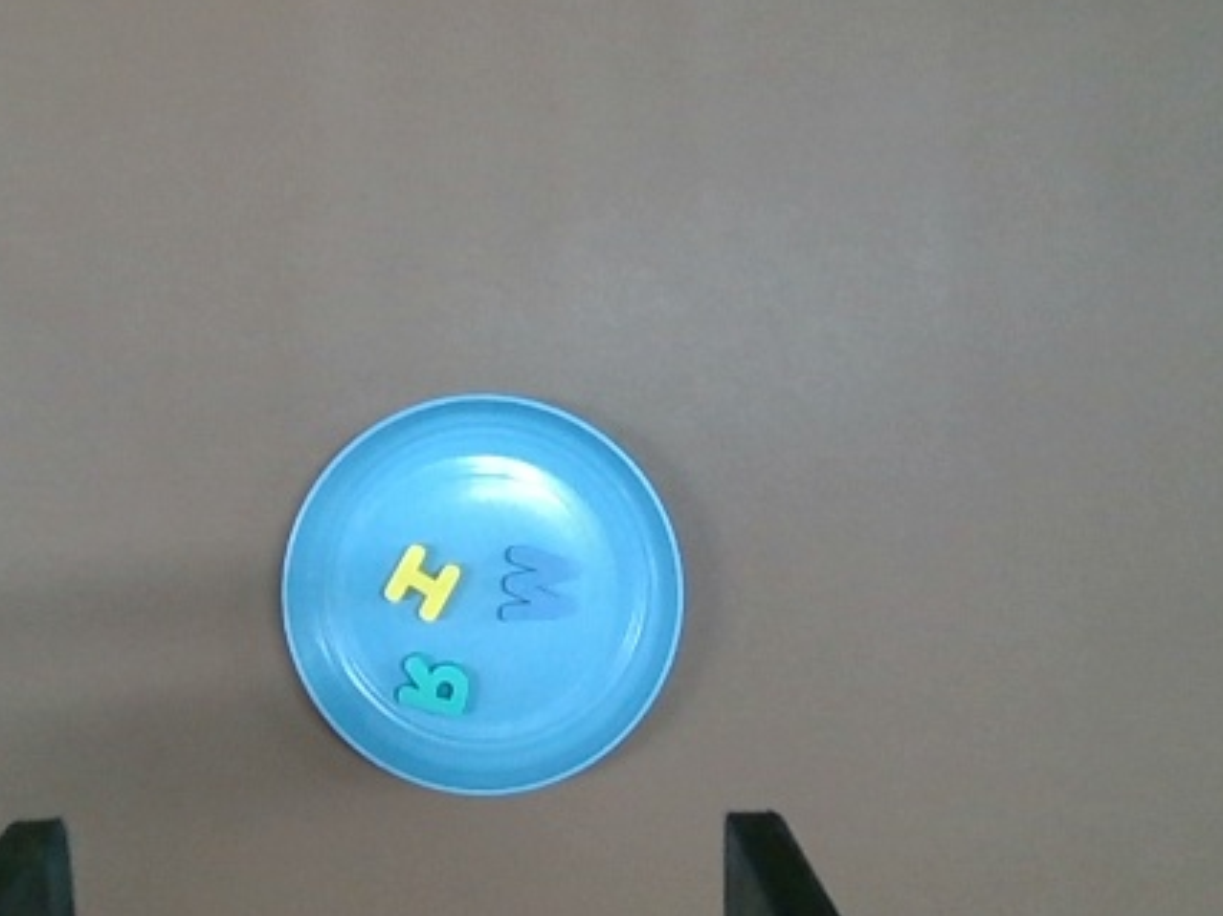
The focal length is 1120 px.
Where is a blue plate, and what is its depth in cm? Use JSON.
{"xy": [483, 581], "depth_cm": 56.4}
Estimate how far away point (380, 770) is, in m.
0.57
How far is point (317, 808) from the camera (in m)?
0.57
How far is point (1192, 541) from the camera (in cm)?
55.5
